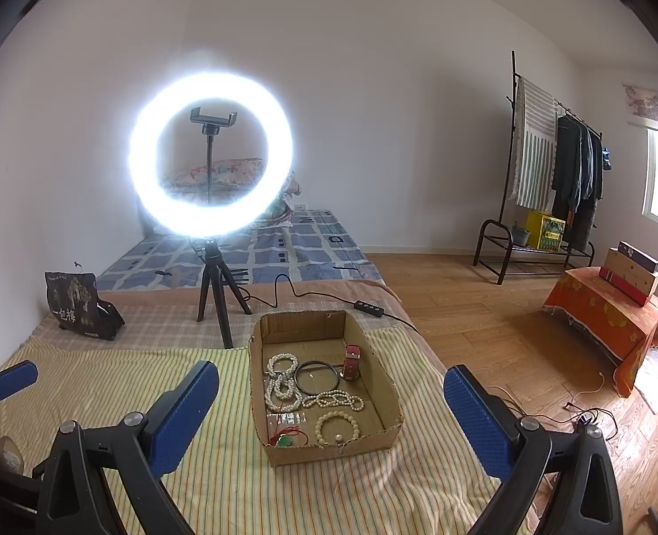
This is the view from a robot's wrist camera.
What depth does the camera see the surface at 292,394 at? about 36.4 centimetres
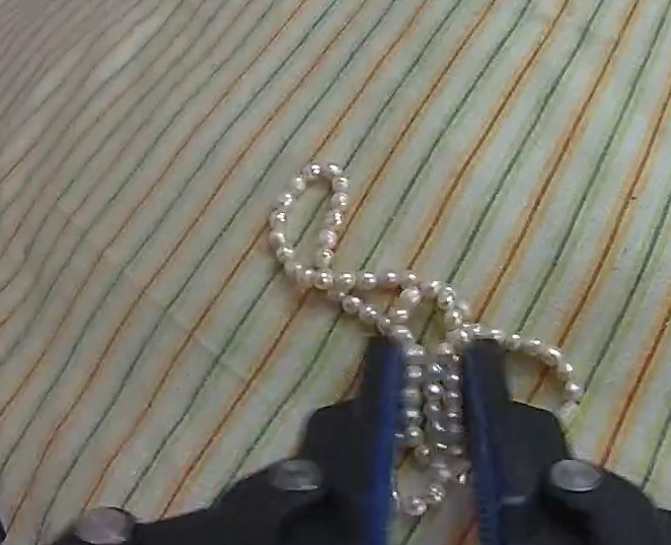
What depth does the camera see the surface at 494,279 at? about 12.8 centimetres
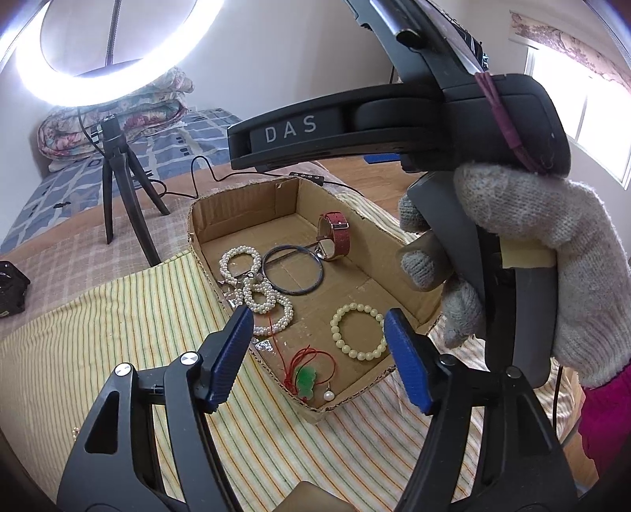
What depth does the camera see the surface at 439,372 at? about 6.8 centimetres
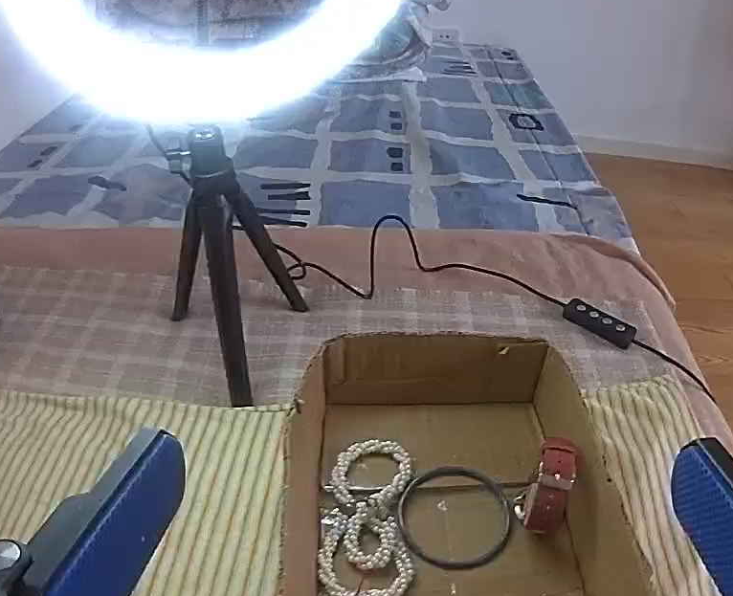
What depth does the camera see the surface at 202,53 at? about 32.0 centimetres
